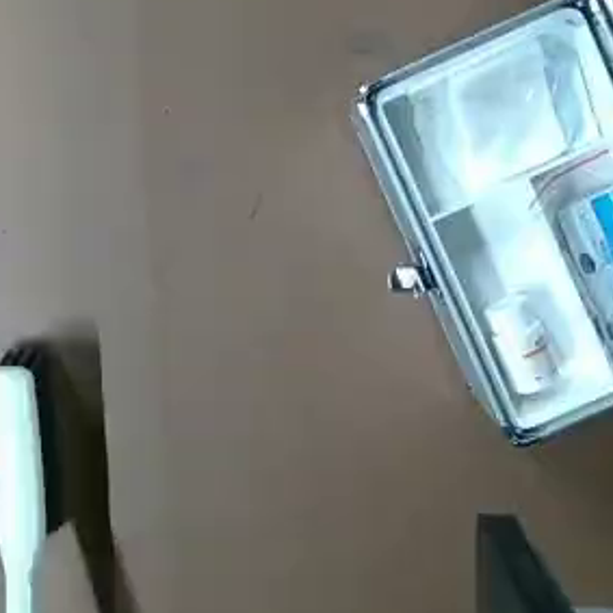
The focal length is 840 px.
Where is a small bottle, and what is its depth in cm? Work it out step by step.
Position in the image: (516, 330)
Edges: (503, 300), (544, 388)
Apparent span = sqrt((544 - 503)^2 + (388 - 300)^2) = 97 px
Real span: about 6.1 cm
Depth = focal length * real span / apparent span = 840 * 6.1 / 97 = 52.8 cm
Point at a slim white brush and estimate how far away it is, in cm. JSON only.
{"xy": [7, 388], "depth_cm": 59.8}
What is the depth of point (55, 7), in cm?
63.4
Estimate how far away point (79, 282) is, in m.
0.65
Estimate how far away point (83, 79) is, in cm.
63.6
